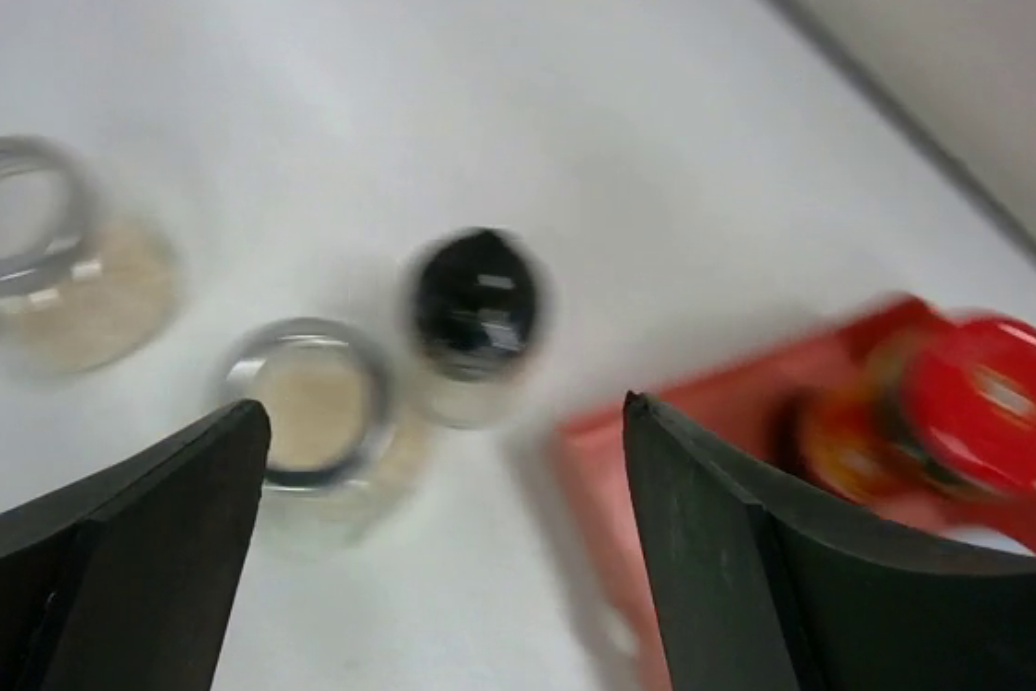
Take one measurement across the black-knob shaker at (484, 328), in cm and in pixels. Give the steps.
Actual span ≈ 5.3 cm
Opposite edges: (408, 328), (541, 328)
Span in the image = 541 - 408 = 133 px
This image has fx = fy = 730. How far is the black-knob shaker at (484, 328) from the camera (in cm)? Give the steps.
Depth = focal length * actual span / span in the image = 730 * 5.3 / 133 = 29.1 cm
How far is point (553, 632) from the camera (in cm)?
34.5
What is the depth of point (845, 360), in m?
0.392
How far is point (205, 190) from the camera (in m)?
0.417
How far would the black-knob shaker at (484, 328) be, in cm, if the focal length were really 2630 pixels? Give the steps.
Depth = focal length * actual span / span in the image = 2630 * 5.3 / 133 = 104.8 cm
